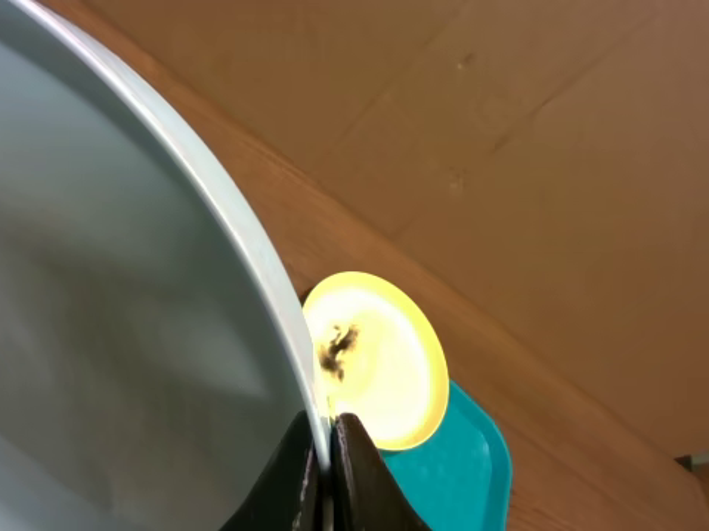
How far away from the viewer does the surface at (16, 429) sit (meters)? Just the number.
0.137
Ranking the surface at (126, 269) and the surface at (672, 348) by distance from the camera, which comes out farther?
surface at (672, 348)
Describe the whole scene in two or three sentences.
A large pale grey-blue round object, like a plate or bowl, fills the left side of the view, with dark gripper fingers at its rim. Beyond it, a yellow dish with a dark mark or bit of something on it overlaps a teal tray-like object. They are on a brown, wood-like surface, with a plain brown area beyond it.
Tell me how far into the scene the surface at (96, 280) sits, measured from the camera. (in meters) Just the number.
0.109
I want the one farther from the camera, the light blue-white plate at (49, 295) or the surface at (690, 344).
surface at (690, 344)
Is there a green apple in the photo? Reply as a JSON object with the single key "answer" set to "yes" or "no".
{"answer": "no"}
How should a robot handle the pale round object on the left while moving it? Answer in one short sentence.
Grip its rim firmly but gently and keep it steady.
